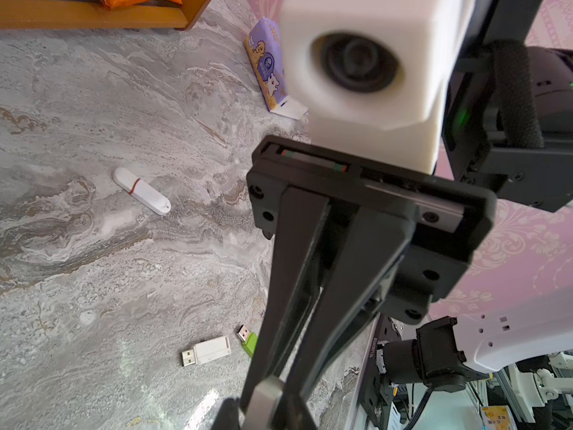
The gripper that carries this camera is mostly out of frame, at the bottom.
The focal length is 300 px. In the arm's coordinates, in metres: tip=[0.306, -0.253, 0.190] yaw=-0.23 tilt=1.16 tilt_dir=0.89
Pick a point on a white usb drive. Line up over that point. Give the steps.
White usb drive: at (259, 415)
Spot straight below the gripper: (264, 410)
Error right in the image ≈ -0.003 m
Error up in the image ≈ -0.002 m
Image right, in the arm's axes = (cos(yaw), sin(yaw)) = (cos(-0.23), sin(-0.23)) = (0.974, -0.228)
Image up, in the arm's axes = (-sin(yaw), cos(yaw)) = (0.228, 0.974)
Move = error right × image right + error up × image up = -0.003 × (0.974, -0.228) + (-0.002) × (0.228, 0.974) = (-0.003, -0.001) m
Goal = tip + move = (0.306, -0.253) + (-0.003, -0.001) = (0.303, -0.254) m
Length of the move = √((-0.003)² + (-0.001)²) = 0.003 m
Lined up before moving (within 0.02 m)? 0.003 < 0.02, so yes
